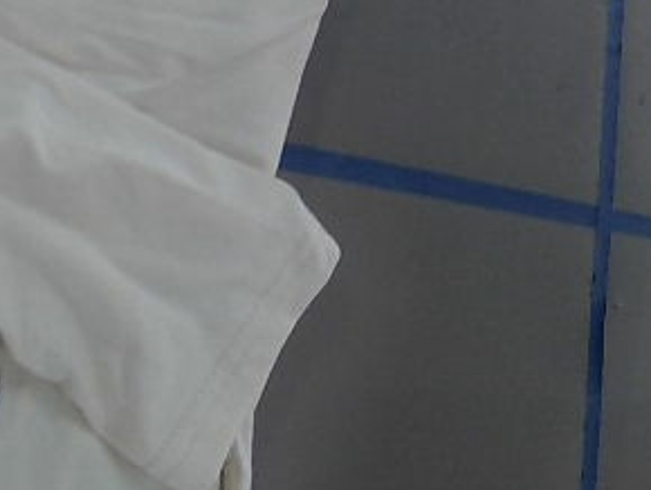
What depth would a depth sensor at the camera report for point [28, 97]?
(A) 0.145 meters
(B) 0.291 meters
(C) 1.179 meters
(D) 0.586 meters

B

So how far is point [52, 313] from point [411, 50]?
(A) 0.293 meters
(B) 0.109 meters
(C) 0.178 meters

C

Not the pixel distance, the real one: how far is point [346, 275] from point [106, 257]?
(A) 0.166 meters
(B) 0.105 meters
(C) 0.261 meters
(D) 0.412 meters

B

